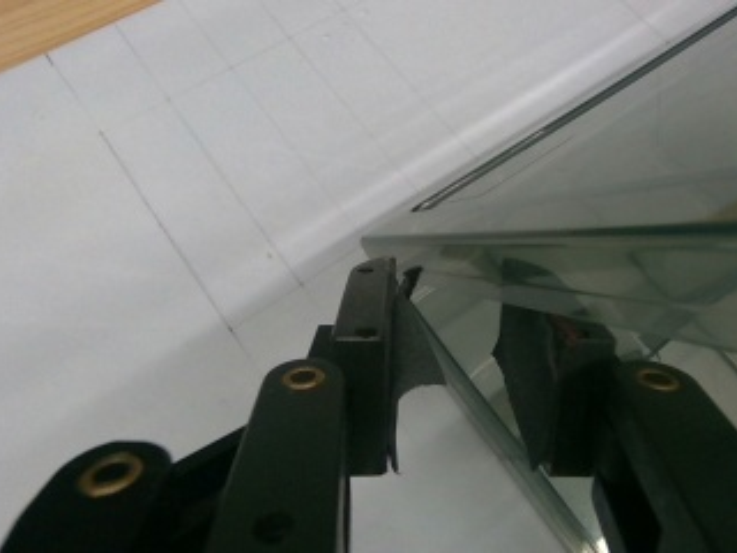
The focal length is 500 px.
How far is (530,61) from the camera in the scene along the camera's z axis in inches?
9.02

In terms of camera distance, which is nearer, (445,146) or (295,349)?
(295,349)

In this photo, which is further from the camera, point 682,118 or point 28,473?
point 682,118

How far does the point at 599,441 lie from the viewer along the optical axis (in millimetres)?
71

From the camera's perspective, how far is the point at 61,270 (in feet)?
0.63

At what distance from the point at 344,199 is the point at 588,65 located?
135 mm

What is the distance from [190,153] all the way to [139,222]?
35mm

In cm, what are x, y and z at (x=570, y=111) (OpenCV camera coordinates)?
(9.0, -7.3, 21.6)

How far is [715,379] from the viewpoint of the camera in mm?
179

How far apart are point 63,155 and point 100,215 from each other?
0.03 meters

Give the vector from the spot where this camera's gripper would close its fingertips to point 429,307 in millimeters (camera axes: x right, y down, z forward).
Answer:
(6, 4, 75)

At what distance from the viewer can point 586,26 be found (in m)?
0.24

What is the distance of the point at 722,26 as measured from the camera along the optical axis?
241 mm

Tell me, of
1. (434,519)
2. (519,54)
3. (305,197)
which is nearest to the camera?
(434,519)

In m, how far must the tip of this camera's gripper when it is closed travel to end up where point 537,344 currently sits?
0.03

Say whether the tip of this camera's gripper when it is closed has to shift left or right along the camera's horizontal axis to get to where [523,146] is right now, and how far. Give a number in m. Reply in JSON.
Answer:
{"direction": "right", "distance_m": 0.050}

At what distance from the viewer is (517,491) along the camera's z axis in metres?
0.17

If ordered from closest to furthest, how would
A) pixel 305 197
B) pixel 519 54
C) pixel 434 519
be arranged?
1. pixel 434 519
2. pixel 305 197
3. pixel 519 54

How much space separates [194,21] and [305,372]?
21.8cm

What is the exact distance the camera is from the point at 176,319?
0.19 meters

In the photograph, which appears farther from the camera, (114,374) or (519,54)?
(519,54)

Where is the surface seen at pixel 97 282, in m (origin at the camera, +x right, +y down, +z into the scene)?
(-0.100, 0.002, 0.192)

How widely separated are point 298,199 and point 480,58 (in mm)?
110

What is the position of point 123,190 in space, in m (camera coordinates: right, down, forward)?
(-0.097, -0.034, 0.205)

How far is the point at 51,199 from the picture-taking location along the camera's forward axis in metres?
0.20

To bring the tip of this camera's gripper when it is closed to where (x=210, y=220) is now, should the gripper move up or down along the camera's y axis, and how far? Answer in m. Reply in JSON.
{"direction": "up", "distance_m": 0.030}

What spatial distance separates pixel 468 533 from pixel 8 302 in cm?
18.2
